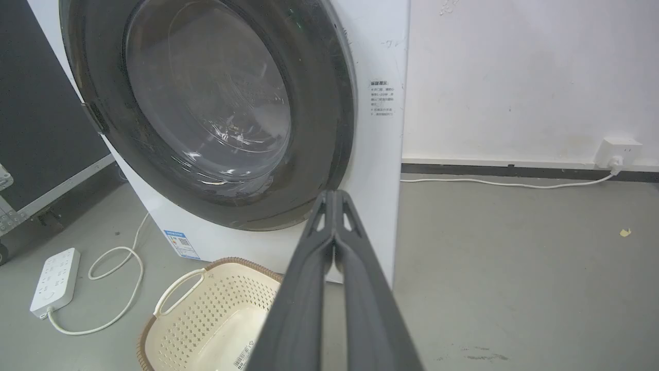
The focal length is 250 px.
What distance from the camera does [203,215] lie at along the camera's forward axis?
509 mm

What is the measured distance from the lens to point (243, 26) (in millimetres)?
340

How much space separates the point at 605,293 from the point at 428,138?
61.3 cm

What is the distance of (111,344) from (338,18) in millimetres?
828

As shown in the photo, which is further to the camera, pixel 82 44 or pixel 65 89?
pixel 65 89

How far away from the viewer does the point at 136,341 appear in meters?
0.57

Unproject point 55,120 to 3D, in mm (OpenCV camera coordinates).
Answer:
(-994, -229, 877)

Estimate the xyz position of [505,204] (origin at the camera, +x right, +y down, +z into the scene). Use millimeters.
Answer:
(571, 69, 795)

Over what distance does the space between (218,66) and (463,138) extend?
794 millimetres

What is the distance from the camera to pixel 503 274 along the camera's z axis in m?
0.61

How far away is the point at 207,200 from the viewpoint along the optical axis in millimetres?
483

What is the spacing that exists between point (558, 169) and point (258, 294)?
1016 mm

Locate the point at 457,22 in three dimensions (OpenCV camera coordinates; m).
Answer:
(0.368, -0.449, 0.694)

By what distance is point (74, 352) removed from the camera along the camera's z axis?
562 millimetres

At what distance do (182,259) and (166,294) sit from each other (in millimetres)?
320

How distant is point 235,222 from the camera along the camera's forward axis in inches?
19.10

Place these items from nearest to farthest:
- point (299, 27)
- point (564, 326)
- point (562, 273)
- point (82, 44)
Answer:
1. point (299, 27)
2. point (82, 44)
3. point (564, 326)
4. point (562, 273)

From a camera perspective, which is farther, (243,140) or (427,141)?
(427,141)

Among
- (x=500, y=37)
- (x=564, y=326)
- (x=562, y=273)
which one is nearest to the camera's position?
(x=564, y=326)

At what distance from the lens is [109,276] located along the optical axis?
0.75 metres

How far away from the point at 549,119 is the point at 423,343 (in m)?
0.77

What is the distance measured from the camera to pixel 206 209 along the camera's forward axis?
0.50 m

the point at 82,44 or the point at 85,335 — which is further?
the point at 85,335
